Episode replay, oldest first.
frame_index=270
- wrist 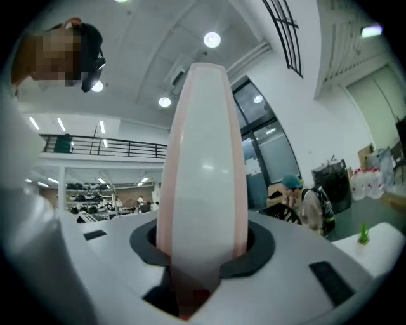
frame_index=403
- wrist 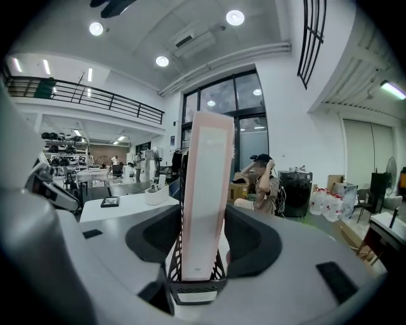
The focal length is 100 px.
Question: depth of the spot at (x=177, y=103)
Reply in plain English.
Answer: 4.26 m or so.

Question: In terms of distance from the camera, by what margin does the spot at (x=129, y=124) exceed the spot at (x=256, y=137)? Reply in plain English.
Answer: About 0.53 m.

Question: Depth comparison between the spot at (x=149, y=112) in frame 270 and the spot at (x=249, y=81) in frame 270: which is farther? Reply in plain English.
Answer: Looks like the spot at (x=149, y=112) in frame 270.

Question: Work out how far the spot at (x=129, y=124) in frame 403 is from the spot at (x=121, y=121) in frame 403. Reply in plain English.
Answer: About 0.31 m, straight-line.

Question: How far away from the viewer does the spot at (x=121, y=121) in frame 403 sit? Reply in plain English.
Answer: Estimated at 2.99 m.

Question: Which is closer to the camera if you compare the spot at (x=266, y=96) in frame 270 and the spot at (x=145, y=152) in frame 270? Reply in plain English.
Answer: The spot at (x=266, y=96) in frame 270 sits closer.

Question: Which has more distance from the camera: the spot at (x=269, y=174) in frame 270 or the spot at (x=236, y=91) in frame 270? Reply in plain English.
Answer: The spot at (x=236, y=91) in frame 270 sits farther back.

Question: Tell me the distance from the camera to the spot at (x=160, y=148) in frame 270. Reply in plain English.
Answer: Roughly 4.74 m.

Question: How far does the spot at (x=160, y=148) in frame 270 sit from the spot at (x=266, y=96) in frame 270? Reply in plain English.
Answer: My estimate is 5.02 m.

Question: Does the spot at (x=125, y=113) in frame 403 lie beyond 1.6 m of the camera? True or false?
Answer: true

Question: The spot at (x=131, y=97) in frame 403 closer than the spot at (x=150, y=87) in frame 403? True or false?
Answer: true

